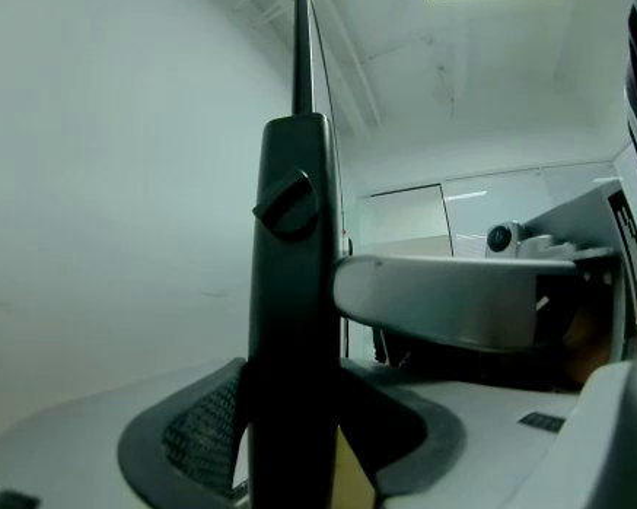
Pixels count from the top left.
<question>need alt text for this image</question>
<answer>Wide-angle view of a black upright post with a knob on it, in front of grey and white equipment in a white room.</answer>
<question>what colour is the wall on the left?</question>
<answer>The wall on the left is white, with a slight greenish tint.</answer>
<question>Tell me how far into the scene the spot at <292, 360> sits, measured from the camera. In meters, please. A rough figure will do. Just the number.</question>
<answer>0.1</answer>
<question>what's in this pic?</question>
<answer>A tall dark post with a knob near its top stands in the middle, with a rounded grey piece of equipment to its right, a small white device with a dark round lens behind that, and pale walls and ceiling around.</answer>
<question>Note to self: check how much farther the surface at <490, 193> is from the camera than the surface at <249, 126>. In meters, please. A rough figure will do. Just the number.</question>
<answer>1.0</answer>
